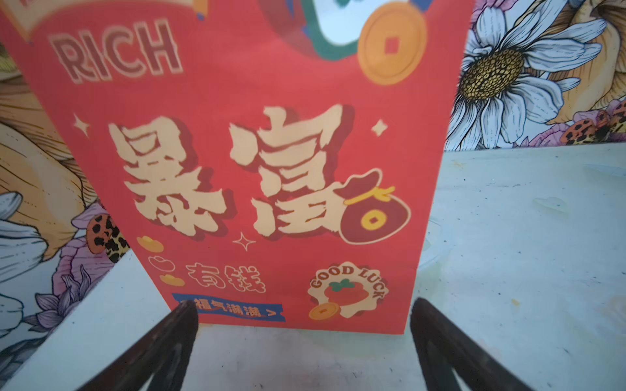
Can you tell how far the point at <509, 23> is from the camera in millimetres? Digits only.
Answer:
375
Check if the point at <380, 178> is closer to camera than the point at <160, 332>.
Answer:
no
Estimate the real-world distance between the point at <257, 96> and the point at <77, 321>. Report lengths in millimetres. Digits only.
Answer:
299
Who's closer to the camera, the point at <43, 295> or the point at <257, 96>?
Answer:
point at <257, 96>
